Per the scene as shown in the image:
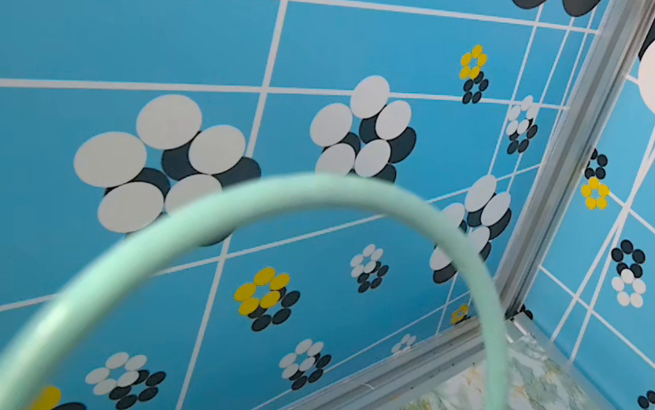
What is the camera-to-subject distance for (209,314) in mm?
468

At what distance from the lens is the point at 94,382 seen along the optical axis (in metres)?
0.449

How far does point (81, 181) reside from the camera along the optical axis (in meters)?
0.351

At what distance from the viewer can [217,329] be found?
0.483 meters

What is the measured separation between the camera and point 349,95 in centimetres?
40.5

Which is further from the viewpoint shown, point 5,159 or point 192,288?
point 192,288

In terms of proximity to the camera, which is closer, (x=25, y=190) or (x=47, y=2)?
(x=47, y=2)

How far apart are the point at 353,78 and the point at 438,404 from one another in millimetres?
346

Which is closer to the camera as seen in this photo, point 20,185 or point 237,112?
point 20,185

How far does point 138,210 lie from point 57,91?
8.9 centimetres

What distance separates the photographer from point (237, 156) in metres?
0.391

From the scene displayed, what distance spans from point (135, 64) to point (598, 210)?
1.678ft

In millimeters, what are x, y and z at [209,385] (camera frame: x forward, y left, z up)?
(516, 92, -144)

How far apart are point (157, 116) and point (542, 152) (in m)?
0.433

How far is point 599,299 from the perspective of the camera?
1.986 ft

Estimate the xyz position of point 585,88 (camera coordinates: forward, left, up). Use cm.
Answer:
(54.5, -29.4, 12.4)

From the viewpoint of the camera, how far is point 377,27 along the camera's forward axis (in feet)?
1.248

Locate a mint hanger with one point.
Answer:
[109, 277]
